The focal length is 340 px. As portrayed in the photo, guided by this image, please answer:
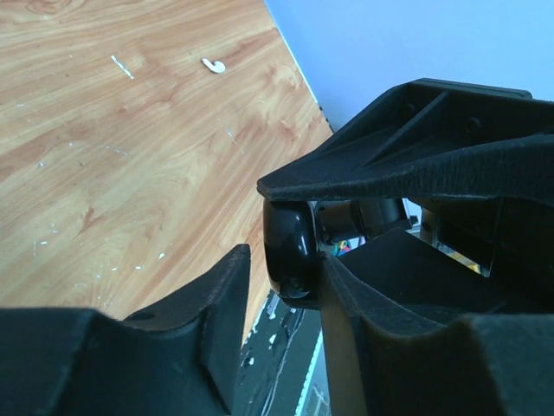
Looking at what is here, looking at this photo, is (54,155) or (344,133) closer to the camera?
(344,133)

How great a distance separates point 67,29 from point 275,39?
38.8 centimetres

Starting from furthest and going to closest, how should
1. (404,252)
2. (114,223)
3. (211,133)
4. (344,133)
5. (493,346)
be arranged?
(211,133), (114,223), (404,252), (344,133), (493,346)

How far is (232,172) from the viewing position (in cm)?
42.2

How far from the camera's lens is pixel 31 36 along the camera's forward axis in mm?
265

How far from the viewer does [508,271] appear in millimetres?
137

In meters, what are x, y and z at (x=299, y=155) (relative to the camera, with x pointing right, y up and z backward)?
(0.030, 0.094, -0.573)

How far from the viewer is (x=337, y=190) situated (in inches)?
4.50

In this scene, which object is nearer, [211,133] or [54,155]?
[54,155]

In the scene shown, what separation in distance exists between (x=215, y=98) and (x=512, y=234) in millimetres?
378

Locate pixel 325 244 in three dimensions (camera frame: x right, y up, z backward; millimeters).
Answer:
(71, -55, -552)

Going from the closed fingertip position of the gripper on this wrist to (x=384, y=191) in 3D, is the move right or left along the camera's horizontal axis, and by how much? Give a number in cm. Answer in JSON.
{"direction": "right", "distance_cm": 3.4}

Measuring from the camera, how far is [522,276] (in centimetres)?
13.2

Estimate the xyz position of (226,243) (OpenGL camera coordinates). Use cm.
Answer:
(-6.3, -3.7, -38.4)

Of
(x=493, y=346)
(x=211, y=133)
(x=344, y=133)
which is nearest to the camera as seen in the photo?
(x=493, y=346)

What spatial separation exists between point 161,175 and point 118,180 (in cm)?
4.7

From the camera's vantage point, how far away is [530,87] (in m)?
0.622

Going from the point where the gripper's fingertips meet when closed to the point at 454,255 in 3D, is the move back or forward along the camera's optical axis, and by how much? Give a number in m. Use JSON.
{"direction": "forward", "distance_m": 0.021}

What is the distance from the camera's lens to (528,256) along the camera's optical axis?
12.7 cm

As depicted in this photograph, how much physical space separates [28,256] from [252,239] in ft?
0.776

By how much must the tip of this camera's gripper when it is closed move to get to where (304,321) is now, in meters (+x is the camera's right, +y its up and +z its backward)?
(0.031, -0.133, -0.313)

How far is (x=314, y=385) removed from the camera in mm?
447

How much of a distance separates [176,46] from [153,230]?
0.744 ft

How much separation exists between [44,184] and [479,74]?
2.350 ft

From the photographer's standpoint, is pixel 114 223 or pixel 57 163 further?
pixel 114 223

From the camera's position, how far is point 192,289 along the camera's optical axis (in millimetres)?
93

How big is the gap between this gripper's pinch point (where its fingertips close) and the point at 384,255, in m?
0.053
